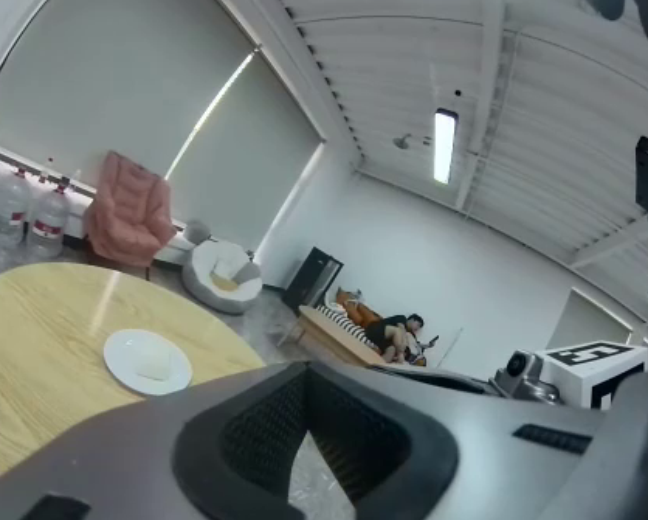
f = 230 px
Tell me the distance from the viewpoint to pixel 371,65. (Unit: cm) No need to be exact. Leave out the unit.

190

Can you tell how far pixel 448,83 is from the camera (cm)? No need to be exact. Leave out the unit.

162

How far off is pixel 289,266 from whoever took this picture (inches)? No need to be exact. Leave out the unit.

151

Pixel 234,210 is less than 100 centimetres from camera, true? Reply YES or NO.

NO

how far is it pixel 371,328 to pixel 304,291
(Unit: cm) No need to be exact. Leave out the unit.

114

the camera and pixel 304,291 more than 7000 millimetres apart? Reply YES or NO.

NO

